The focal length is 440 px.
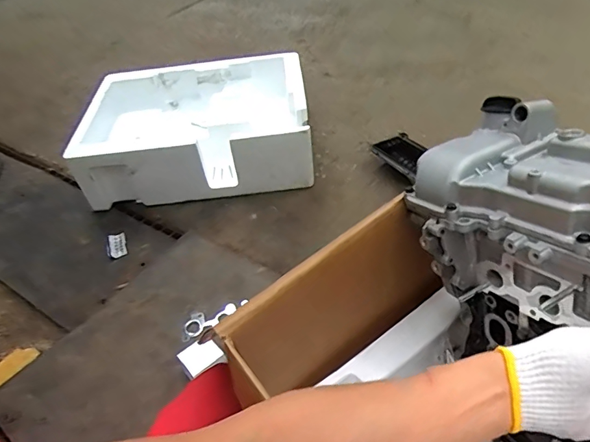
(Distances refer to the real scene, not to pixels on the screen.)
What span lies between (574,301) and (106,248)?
1.19 metres

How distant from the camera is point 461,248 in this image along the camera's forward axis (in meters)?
0.59

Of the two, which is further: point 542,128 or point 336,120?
point 336,120

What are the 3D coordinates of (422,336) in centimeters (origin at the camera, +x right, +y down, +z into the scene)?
(22.1, 20.0, 76.1)

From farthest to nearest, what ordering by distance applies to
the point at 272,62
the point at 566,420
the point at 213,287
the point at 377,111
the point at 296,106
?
1. the point at 377,111
2. the point at 272,62
3. the point at 296,106
4. the point at 213,287
5. the point at 566,420

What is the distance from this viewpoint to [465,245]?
1.912 feet

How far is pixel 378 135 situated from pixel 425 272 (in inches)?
37.62

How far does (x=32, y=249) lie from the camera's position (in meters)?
1.31

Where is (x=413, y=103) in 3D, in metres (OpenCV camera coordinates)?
(0.504, -0.499, 1.874)

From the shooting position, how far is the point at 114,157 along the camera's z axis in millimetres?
1239

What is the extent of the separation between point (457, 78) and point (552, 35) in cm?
38.1

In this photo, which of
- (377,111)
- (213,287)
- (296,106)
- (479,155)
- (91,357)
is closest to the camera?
(479,155)

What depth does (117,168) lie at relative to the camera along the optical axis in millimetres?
1269

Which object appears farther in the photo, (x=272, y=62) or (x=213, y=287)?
(x=272, y=62)

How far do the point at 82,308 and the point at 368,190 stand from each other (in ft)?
2.95

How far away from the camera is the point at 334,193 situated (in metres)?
1.43

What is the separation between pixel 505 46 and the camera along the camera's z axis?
182.2 centimetres

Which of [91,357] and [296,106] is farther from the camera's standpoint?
[296,106]

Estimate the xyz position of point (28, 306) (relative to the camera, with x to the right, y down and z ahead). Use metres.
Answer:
(-0.723, 0.231, 1.198)

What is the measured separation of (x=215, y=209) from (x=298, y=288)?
0.89 meters

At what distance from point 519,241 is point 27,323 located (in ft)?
3.83

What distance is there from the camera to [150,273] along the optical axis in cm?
118.3

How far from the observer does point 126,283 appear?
117.9 centimetres
